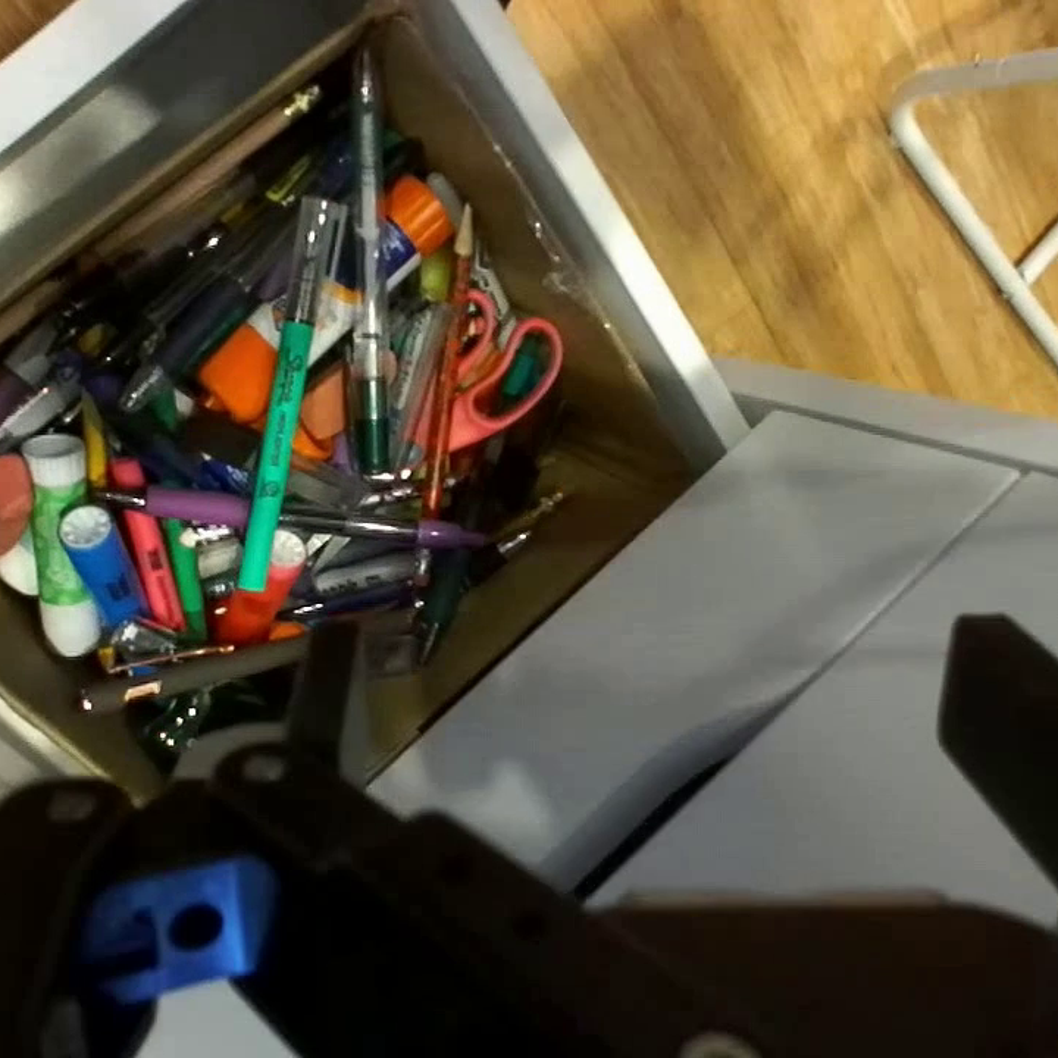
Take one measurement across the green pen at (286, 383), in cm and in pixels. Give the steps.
True size ≈ 13.2 cm
Endpoints: (244, 589), (325, 198)
Size in pixels = sqrt((325 - 244)^2 + (589 - 198)^2) = 399 px
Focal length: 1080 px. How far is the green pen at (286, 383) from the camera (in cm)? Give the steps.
Distance from the camera = focal length * true size / size in pixels = 1080 * 13.2 / 399 = 35.7 cm
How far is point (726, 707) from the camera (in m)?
0.280
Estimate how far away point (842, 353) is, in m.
0.952
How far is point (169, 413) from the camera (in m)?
0.357
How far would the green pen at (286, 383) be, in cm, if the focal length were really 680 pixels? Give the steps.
Distance from the camera = focal length * true size / size in pixels = 680 * 13.2 / 399 = 22.5 cm
